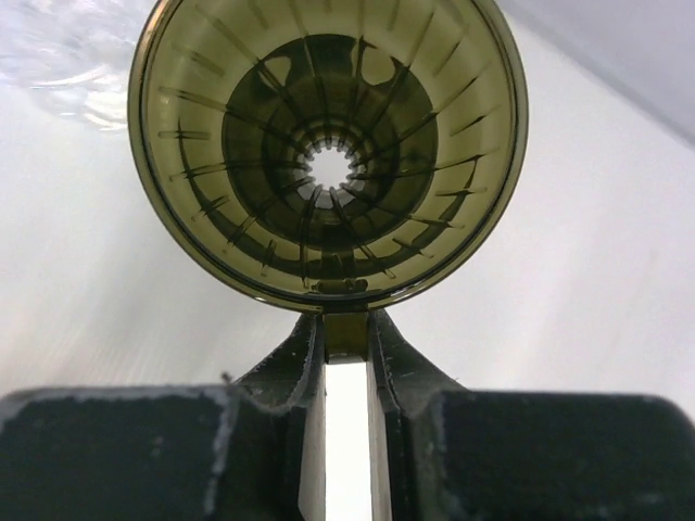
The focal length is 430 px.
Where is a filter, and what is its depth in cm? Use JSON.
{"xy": [247, 86], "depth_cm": 14.2}
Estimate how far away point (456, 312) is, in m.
0.294
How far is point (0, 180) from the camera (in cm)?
23.9
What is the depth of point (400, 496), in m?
0.062
